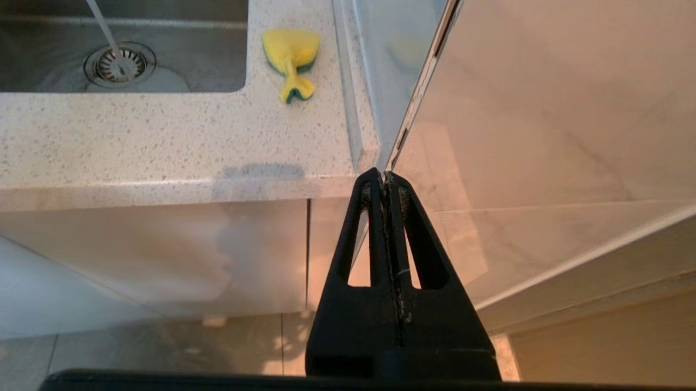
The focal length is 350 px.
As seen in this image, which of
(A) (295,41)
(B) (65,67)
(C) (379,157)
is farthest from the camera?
(B) (65,67)

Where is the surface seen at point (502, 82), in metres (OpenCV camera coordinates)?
(0.074, -0.056, 0.169)

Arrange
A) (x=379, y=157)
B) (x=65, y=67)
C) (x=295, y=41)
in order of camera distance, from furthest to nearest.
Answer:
(x=65, y=67) > (x=295, y=41) > (x=379, y=157)

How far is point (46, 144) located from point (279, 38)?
221mm

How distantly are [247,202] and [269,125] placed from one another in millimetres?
71

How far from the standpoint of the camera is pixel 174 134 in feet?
0.987

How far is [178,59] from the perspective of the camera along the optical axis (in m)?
0.671

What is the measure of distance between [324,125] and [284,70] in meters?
0.072

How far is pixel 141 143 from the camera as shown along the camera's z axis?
0.966ft

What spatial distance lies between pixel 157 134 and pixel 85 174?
62mm

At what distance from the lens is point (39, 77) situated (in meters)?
0.616

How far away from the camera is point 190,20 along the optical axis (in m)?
0.702

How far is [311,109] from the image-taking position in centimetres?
32.4

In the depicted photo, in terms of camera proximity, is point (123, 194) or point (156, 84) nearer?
point (123, 194)

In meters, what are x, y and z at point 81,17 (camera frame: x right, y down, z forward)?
(-0.516, -0.347, 0.667)

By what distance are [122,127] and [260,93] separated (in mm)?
122

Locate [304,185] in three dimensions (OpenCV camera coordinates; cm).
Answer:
(-3.7, -1.0, 29.5)

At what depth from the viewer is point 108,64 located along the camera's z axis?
2.125 ft

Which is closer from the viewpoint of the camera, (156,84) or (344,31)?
(344,31)

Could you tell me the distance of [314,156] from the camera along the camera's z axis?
302 millimetres

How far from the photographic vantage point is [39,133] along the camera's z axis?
291 millimetres

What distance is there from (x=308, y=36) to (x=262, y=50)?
48mm
